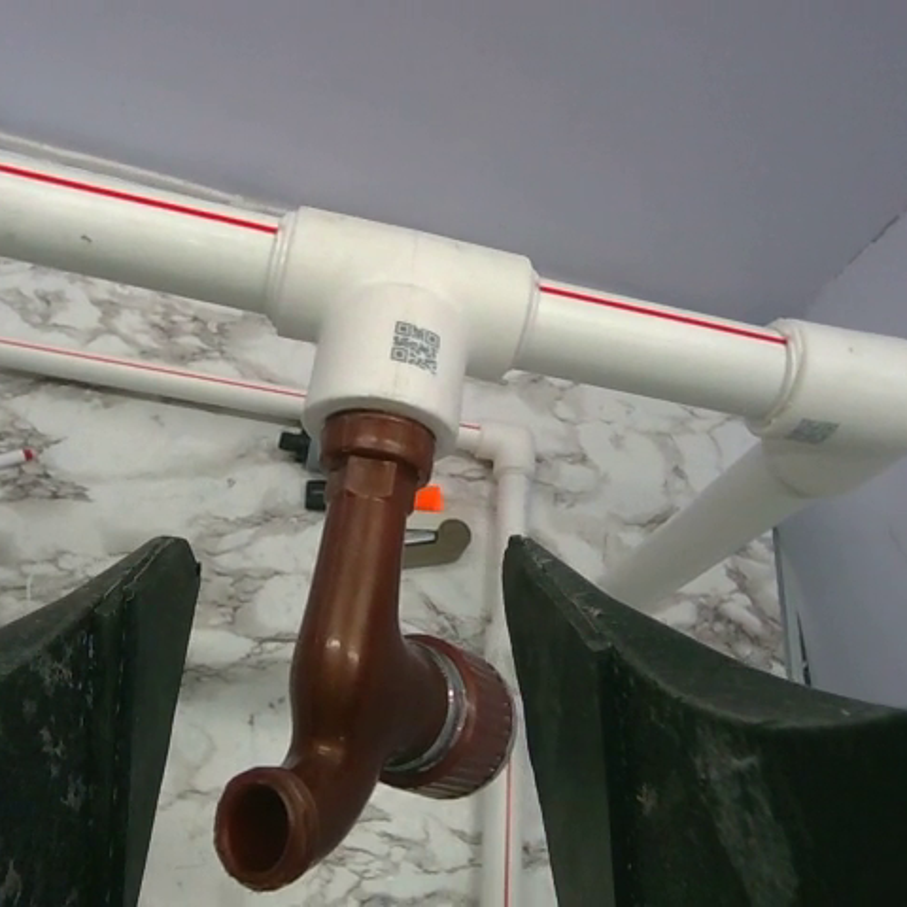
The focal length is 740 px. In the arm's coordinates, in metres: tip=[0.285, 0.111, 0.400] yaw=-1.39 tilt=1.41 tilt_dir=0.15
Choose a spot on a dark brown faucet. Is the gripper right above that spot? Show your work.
Dark brown faucet: pixel (399, 709)
Where the gripper would land: (340, 571)
Offset right in the image ≈ 0.014 m
Offset up in the image ≈ -0.026 m
Image right, in the arm's axes = (cos(yaw), sin(yaw)) = (cos(-1.39), sin(-1.39)) = (0.180, -0.984)
Image up, in the arm's axes = (-sin(yaw), cos(yaw)) = (0.984, 0.180)
Move = offset right * image right + offset up * image up = 0.014 * (0.180, -0.984) + (-0.026) * (0.984, 0.180) = (-0.023, -0.018) m
Target = tip + move = (0.285, 0.111) + (-0.023, -0.018) = (0.262, 0.093) m
Distance to move = sqrt((-0.023)^2 + (-0.018)^2) = 0.029 m
Lined up (within 0.02 m)? 0.029 >= 0.02, so no
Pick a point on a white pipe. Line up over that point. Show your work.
White pipe: pixel (14, 206)
Where the gripper would land: (340, 571)
Offset right in the image ≈ -0.080 m
Offset up in the image ≈ 0.081 m
Image right, in the arm's axes = (cos(yaw), sin(yaw)) = (cos(-1.39), sin(-1.39)) = (0.180, -0.984)
Image up, in the arm's axes = (-sin(yaw), cos(yaw)) = (0.984, 0.180)
Move = offset right * image right + offset up * image up = -0.080 * (0.180, -0.984) + 0.081 * (0.984, 0.180) = (0.065, 0.093) m
Target = tip + move = (0.285, 0.111) + (0.065, 0.093) = (0.350, 0.204) m
Distance to move = sqrt(0.065^2 + 0.093^2) = 0.113 m
Already lined up (within 0.02 m)? 0.113 >= 0.02, so no
